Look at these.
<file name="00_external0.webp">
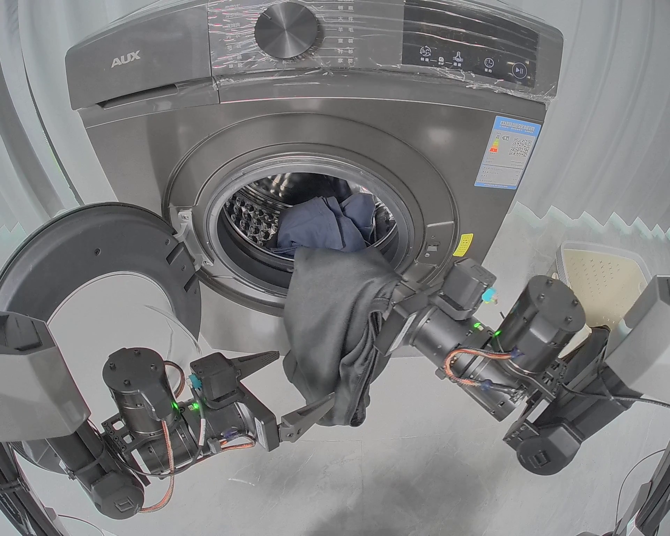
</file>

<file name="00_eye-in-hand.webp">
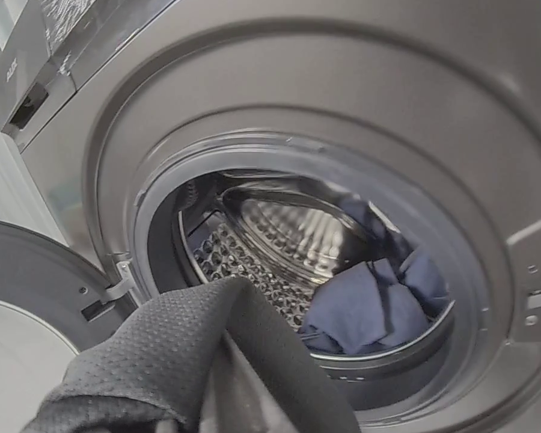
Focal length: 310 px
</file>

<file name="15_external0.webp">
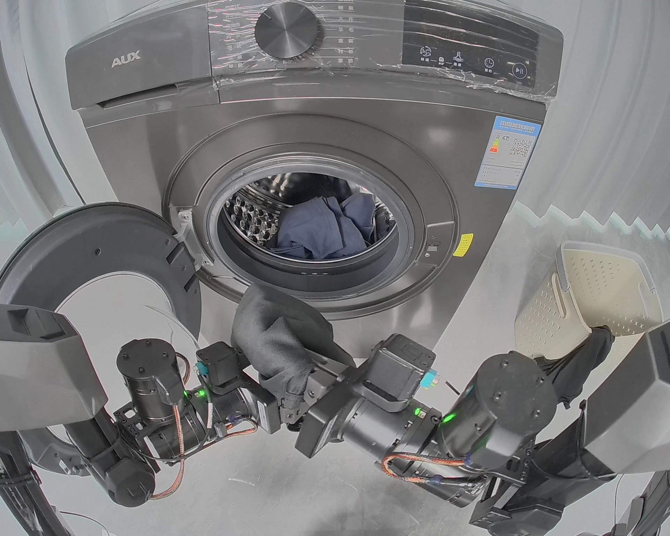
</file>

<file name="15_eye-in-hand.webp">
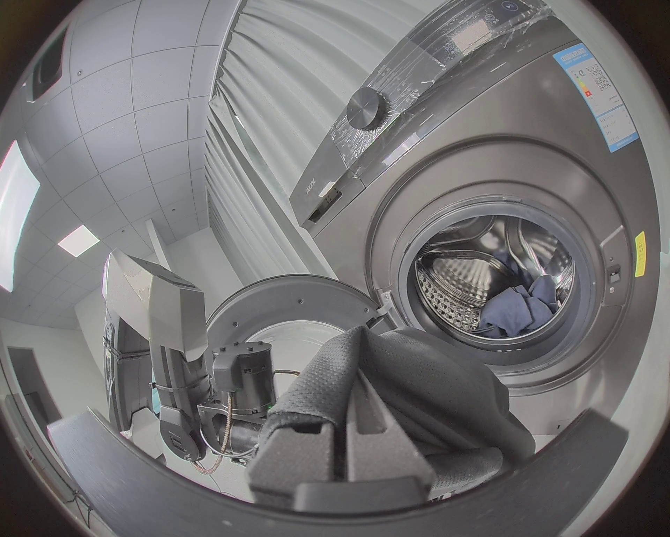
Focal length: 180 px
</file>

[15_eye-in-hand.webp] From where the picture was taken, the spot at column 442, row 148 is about 17.0 cm away.
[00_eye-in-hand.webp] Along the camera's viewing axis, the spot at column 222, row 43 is 16.7 cm out.
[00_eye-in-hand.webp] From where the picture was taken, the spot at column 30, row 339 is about 27.7 cm away.
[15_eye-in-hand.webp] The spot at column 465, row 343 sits 33.6 cm from the camera.
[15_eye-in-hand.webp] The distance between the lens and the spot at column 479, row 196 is 17.3 cm.
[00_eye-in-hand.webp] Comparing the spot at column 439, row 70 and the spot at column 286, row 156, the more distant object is the spot at column 286, row 156.
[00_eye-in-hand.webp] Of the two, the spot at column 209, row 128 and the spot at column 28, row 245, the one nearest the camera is the spot at column 209, row 128.
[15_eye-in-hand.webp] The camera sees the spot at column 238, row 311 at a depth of 30.2 cm.
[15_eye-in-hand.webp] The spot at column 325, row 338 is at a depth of 32.8 cm.
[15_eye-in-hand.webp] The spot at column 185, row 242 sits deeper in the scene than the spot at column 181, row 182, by 122.1 cm.
